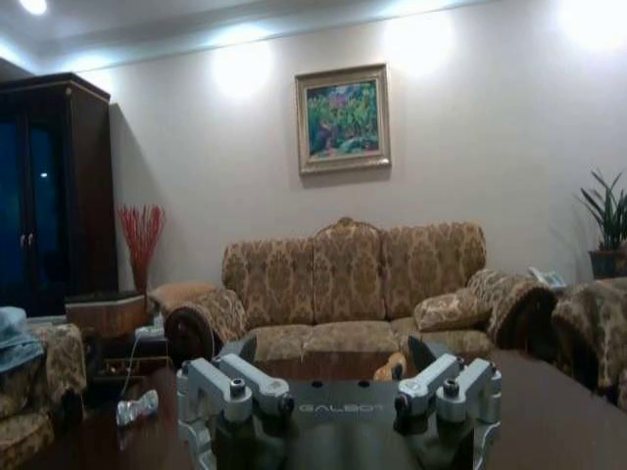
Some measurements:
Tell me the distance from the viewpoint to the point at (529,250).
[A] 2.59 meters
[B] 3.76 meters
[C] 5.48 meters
A
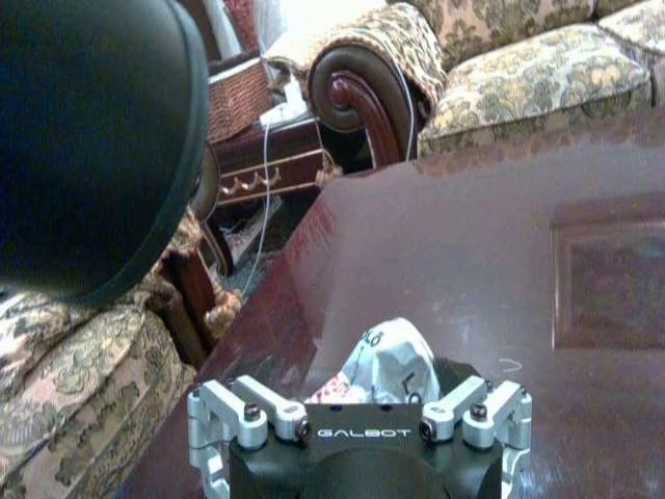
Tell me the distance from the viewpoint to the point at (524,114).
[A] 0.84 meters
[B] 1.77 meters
A
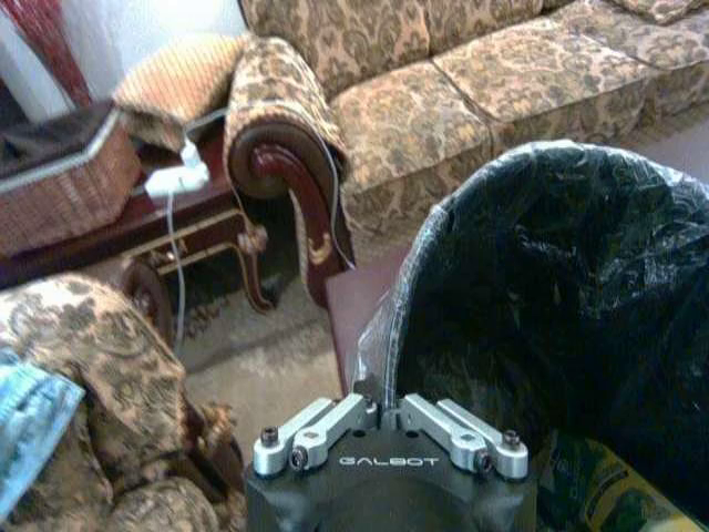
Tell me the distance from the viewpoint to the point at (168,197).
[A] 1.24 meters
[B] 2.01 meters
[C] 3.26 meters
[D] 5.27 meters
A
